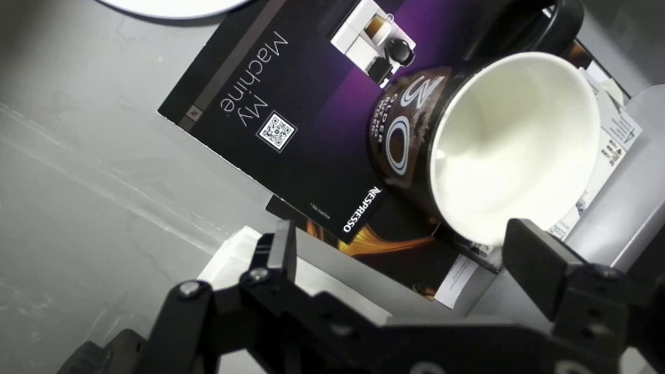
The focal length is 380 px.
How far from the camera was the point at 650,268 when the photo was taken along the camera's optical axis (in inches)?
9.72

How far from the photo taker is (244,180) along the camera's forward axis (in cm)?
24.2

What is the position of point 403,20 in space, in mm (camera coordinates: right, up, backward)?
(44, 103, -238)

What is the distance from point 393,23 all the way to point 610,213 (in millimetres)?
193

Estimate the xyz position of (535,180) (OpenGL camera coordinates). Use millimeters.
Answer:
(113, 3, -217)

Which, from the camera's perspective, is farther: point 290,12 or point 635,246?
point 635,246

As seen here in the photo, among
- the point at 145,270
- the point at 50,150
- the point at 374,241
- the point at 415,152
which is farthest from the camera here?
the point at 374,241

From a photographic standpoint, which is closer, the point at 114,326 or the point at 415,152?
the point at 415,152

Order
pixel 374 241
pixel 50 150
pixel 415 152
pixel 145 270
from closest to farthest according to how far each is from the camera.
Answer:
pixel 415 152 < pixel 50 150 < pixel 145 270 < pixel 374 241

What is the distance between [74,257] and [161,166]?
7.7 cm

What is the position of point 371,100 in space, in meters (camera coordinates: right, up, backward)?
(0.025, 0.056, -0.247)

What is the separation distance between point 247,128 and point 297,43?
59 millimetres

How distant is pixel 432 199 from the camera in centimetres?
17.7

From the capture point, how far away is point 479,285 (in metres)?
0.305

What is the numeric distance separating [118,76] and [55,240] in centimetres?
10.5

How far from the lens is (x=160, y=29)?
0.690 ft

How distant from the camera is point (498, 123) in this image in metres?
0.242

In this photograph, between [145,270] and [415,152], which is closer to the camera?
[415,152]

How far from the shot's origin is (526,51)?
185mm

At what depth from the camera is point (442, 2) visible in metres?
0.240

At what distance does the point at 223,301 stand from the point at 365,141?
16.5 centimetres

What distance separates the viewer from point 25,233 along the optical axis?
0.219 metres

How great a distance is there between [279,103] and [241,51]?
36 millimetres
